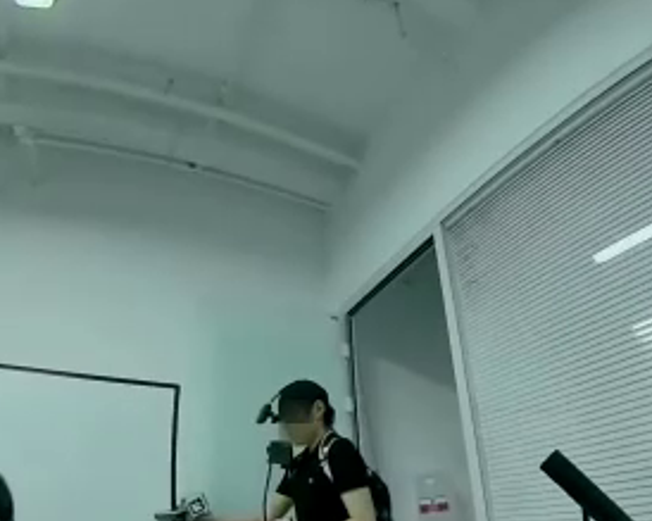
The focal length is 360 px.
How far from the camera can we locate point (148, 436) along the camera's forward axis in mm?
1178

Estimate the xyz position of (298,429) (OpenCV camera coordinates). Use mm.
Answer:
(-125, 595, 1235)

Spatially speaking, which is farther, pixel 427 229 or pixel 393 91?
pixel 393 91

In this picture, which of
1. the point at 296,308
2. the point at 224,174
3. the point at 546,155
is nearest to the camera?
the point at 546,155

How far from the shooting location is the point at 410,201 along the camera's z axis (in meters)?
1.81

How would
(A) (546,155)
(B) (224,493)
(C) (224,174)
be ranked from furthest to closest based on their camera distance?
(C) (224,174) → (B) (224,493) → (A) (546,155)

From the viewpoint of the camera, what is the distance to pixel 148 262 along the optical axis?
2.08m

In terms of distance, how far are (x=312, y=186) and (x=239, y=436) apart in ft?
5.75

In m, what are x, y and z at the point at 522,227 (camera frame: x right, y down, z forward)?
(0.648, -0.148, 1.142)

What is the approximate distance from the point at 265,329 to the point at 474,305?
1.20m

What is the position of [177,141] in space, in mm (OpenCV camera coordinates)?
(-970, -791, 2499)

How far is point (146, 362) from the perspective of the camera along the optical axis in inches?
68.28

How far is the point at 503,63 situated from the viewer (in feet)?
4.91

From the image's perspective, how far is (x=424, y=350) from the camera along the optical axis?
2.52 m

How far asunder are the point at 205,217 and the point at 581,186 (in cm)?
206.8

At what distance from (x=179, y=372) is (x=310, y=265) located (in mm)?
1042

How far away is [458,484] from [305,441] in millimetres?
1375

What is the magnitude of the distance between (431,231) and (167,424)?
1.29 meters

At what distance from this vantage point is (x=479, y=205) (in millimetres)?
1376

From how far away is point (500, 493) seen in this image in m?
0.85

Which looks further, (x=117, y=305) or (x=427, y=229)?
(x=117, y=305)

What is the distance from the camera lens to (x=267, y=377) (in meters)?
1.85

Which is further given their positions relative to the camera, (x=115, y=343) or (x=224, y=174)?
(x=224, y=174)
